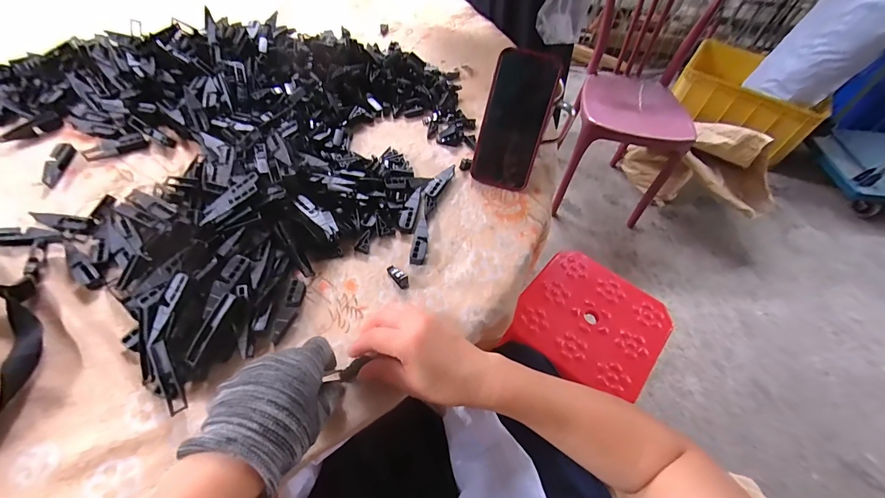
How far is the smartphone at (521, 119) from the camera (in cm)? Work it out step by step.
Opposite edges: (533, 51), (498, 187)
True span across the view: about 17.5 cm
Apparent span = sqrt((533 - 498)^2 + (187 - 51)^2) = 140 px
Focal length: about 370 px
Depth = focal length * true span / apparent span = 370 * 17.5 / 140 = 46.2 cm
